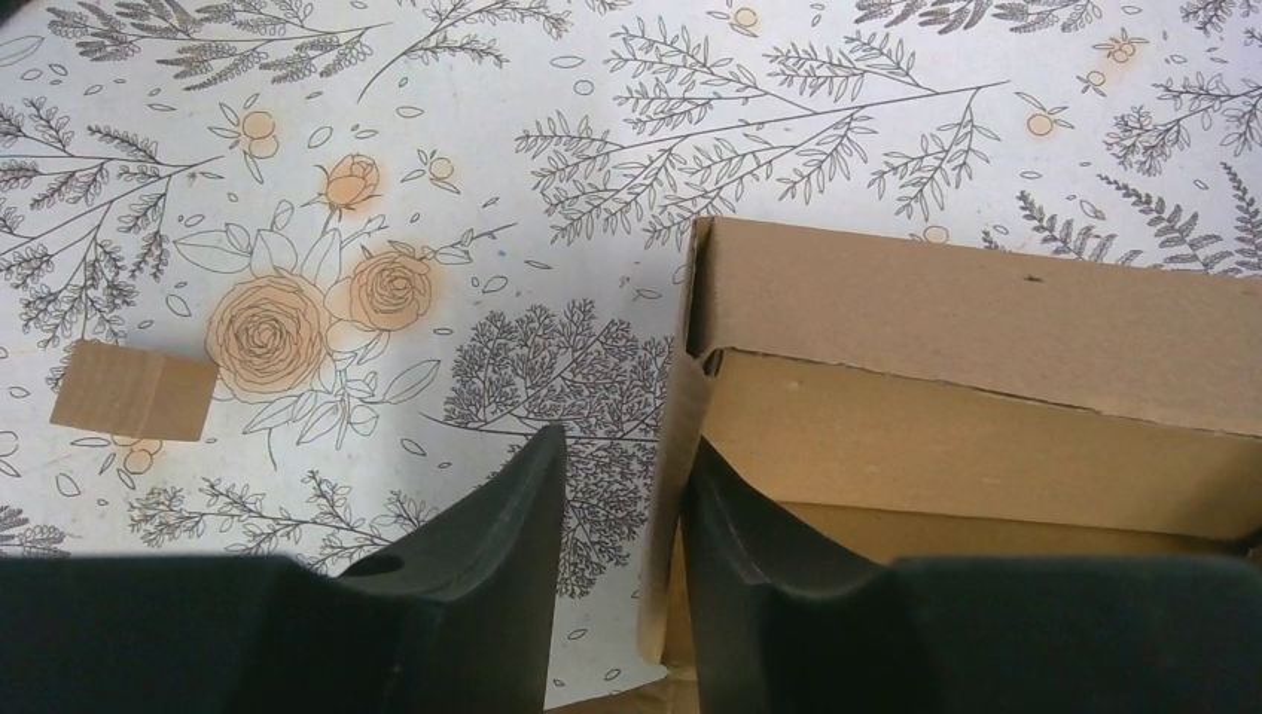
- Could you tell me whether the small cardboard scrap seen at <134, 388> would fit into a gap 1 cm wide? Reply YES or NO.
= NO.
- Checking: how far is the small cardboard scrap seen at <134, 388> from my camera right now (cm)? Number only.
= 17.4
